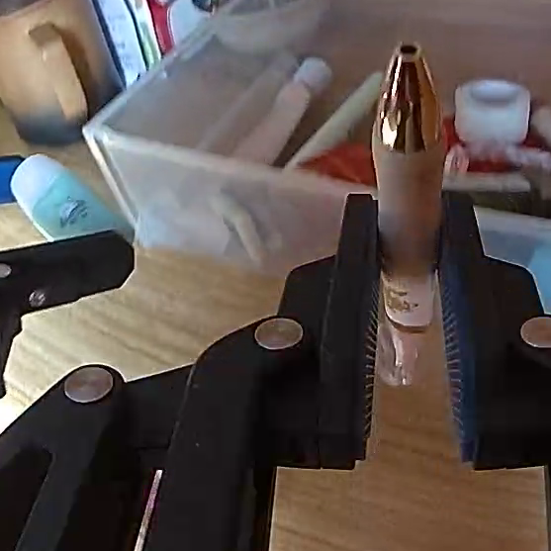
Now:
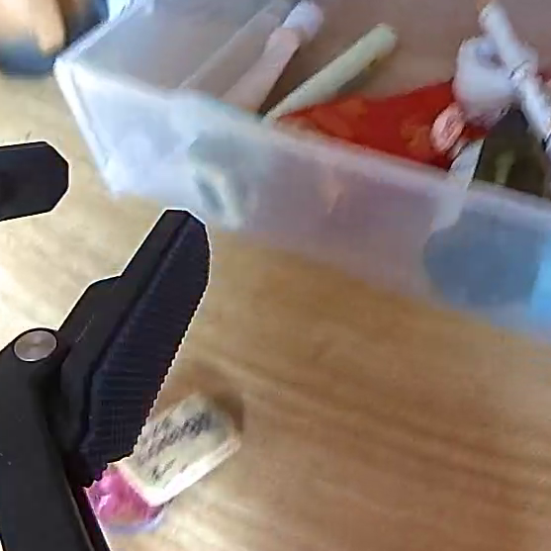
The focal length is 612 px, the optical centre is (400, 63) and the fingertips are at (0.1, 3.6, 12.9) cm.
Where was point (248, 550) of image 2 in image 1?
out of view
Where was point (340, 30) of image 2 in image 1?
[344, 81]
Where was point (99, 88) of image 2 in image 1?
[125, 153]
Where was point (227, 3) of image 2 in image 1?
[236, 64]
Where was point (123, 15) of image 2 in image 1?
[139, 82]
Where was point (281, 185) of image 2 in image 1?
[301, 227]
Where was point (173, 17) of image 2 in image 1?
[187, 81]
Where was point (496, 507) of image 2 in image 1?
[515, 499]
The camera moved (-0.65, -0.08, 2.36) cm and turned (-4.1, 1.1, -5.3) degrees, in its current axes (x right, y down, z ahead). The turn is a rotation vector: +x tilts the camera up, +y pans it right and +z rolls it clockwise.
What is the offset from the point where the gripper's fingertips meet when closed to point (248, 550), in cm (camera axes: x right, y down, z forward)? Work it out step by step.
In image 1: out of view, so can't triangulate
Depth by eye: about 14.3 cm
Right of the camera: about -4.8 cm
Down from the camera: about 15.3 cm
From the fingertips = (right, down, depth) - fingertips = (-4.8, 15.3, 14.3) - (0.1, 3.6, 12.9) = (-4.9, 11.7, 1.4) cm
Between the fingers? no
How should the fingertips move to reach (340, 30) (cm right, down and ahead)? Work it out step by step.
In image 1: (344, 81)
Lens distortion: small
Without the rotation = (344, 81) rotated by (4.1, -1.1, 5.3) degrees = (333, 31)
Disparity in x = 333 - 340 = -7 px, too small to triangulate
Depth by eye: about 36.8 cm
Right of the camera = (x - centre x) * depth / focal length = (340 - 400) * 36.8 / 612 = -3.6 cm
Down from the camera = (y - centre y) * depth / focal length = (30 - 63) * 36.8 / 612 = -2.0 cm
From the fingertips = (right, down, depth) - fingertips = (-3.6, -2.0, 36.8) - (0.1, 3.6, 12.9) = (-3.7, -5.6, 23.9) cm
Between the fingers? no
